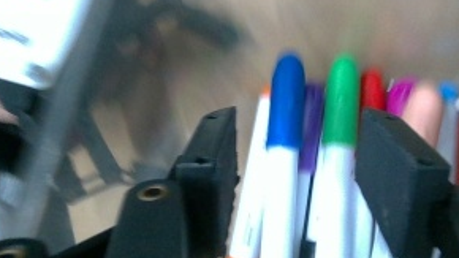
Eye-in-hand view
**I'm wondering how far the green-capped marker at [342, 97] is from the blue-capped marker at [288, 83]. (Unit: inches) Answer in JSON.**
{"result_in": 1.0}

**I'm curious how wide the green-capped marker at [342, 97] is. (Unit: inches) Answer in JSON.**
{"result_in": 0.6}

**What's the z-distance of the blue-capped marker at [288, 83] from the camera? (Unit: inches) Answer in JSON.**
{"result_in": 6.5}

